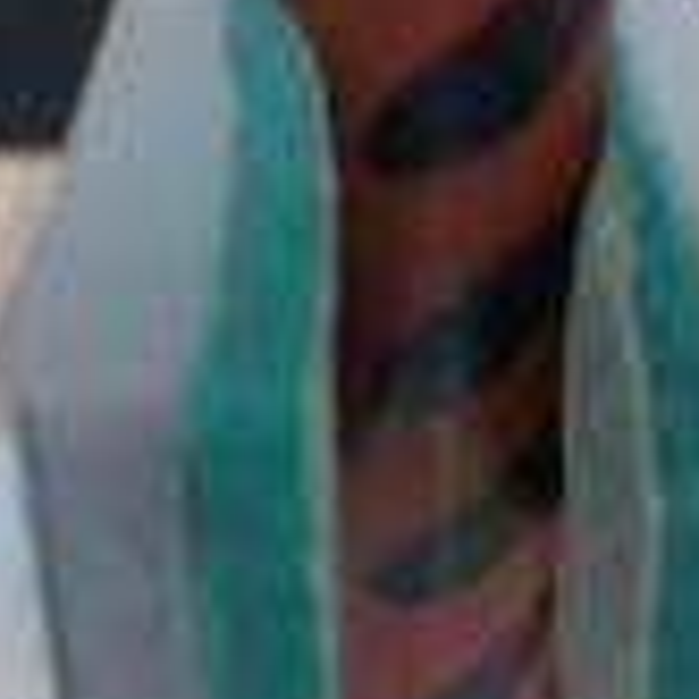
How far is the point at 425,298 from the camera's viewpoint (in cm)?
7.3

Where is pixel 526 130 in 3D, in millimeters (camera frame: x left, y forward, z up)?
(-12, 70, 11)

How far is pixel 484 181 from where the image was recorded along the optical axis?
70 millimetres

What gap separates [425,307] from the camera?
7.3 centimetres

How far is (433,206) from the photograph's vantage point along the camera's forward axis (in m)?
0.071

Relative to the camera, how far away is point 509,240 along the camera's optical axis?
72mm

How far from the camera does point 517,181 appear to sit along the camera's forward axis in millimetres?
71

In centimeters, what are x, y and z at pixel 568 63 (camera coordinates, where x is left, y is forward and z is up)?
(-1.5, 6.9, 1.5)

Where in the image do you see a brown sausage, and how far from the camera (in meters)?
(458,12), 0.066 meters

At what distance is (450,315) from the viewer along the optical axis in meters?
0.074

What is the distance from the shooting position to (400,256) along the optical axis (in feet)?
0.237
